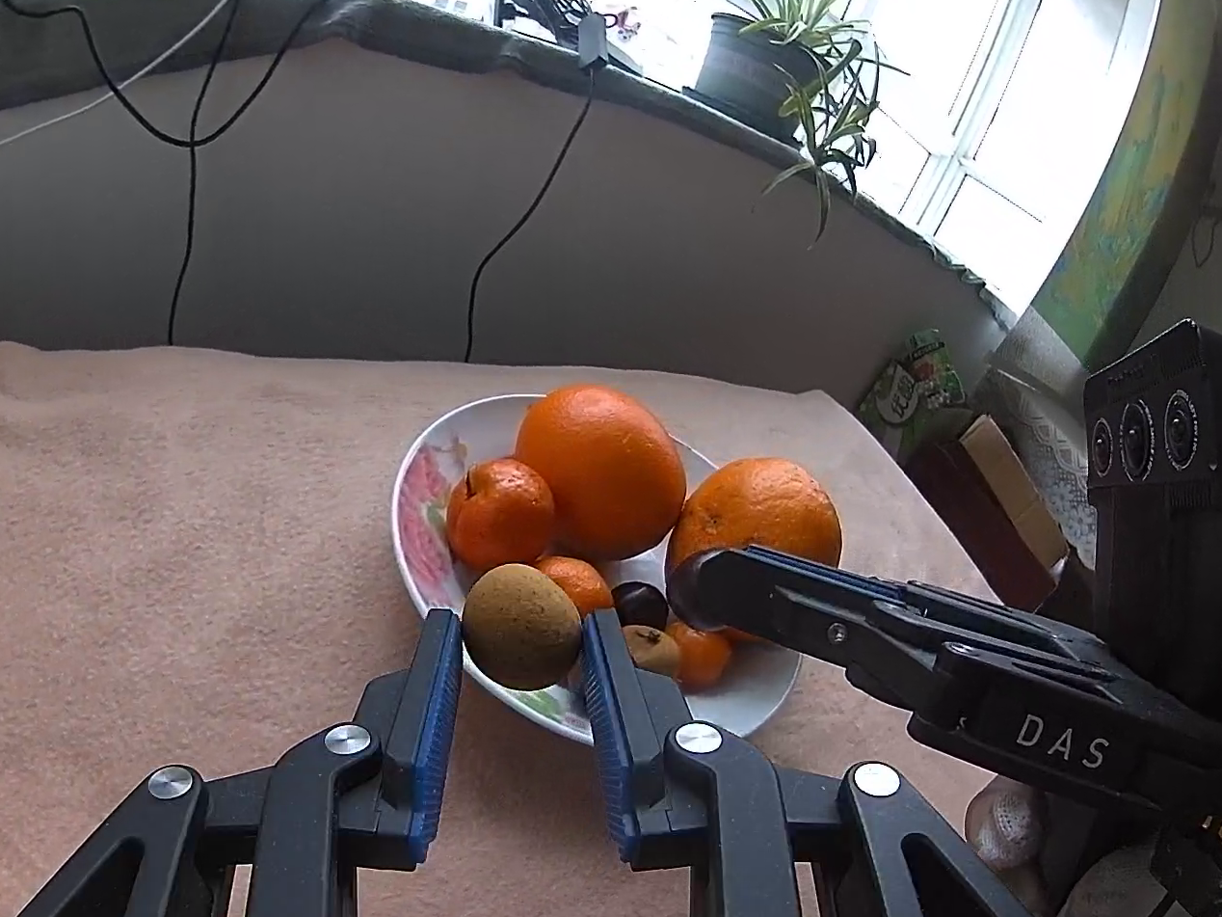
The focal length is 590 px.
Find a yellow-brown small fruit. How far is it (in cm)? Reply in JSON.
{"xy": [520, 618], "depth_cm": 11.4}
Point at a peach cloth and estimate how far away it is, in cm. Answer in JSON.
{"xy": [43, 579], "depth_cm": 16.0}
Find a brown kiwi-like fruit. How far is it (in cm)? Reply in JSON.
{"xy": [654, 653], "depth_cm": 19.1}
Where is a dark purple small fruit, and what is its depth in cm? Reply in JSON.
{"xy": [643, 606], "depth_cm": 21.3}
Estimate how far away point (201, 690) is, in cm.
16.1
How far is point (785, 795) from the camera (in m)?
0.069
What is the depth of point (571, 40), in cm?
43.9
